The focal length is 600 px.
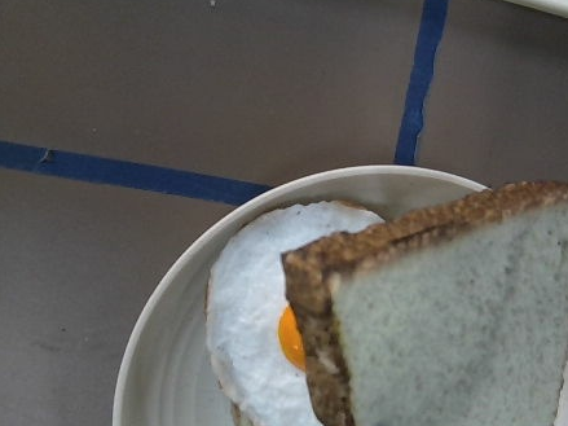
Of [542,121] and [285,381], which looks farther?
[542,121]

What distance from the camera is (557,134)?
0.247m

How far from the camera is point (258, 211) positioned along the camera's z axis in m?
0.217

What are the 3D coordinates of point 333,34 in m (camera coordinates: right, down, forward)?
(0.019, -0.070, 0.240)

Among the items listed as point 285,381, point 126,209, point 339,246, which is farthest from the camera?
point 126,209

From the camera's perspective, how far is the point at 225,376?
21.9cm

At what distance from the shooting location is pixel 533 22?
244mm

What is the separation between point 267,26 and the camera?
0.239 meters

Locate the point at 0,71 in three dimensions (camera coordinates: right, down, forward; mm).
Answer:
(-106, -53, 234)

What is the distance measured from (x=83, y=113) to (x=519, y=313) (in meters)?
0.173

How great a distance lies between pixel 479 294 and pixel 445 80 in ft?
0.390

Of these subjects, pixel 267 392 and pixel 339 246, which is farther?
pixel 267 392

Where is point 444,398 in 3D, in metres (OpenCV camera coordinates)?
(0.041, 0.048, 0.151)

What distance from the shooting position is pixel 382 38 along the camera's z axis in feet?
0.792

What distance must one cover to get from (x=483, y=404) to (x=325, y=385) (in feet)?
0.171

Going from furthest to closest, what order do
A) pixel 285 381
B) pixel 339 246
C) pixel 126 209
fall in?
pixel 126 209 → pixel 285 381 → pixel 339 246

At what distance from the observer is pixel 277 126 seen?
24.1cm

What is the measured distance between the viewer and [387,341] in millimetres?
138

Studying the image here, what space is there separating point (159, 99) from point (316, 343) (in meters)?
0.139

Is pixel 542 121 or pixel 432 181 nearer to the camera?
pixel 432 181

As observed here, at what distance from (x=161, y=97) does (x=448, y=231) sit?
13.7 centimetres

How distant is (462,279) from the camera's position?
5.81 inches

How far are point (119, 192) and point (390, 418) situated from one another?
5.65 inches
